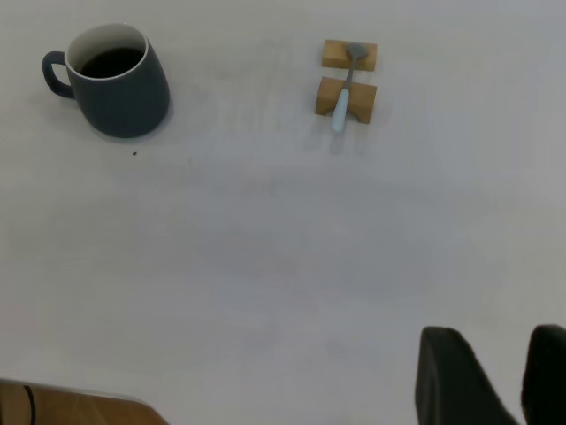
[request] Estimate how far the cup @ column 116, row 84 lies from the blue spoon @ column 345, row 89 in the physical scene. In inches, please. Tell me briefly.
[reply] I'd say 8.9 inches.
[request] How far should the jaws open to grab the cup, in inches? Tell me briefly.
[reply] I'd put it at 3.7 inches.
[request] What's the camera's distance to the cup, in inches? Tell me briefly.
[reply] Approximately 19.8 inches.
